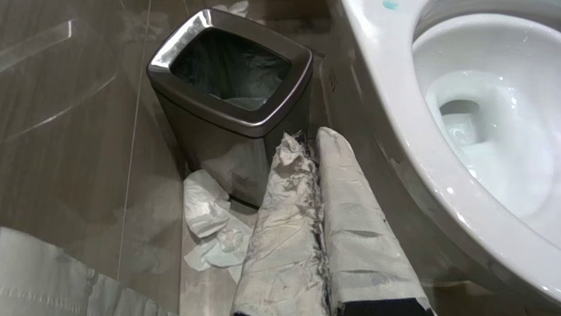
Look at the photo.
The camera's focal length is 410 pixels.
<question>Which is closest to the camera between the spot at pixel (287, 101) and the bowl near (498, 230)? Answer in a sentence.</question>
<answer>Between the spot at pixel (287, 101) and the bowl near (498, 230), the lens is nearest to the bowl near (498, 230).</answer>
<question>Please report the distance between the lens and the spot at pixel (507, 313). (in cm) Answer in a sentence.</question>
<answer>Seen from the camera, the spot at pixel (507, 313) lies at a depth of 69.1 centimetres.</answer>
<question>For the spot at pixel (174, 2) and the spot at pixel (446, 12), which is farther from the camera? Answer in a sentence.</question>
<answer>Of the spot at pixel (174, 2) and the spot at pixel (446, 12), the camera is farther from the spot at pixel (174, 2).</answer>
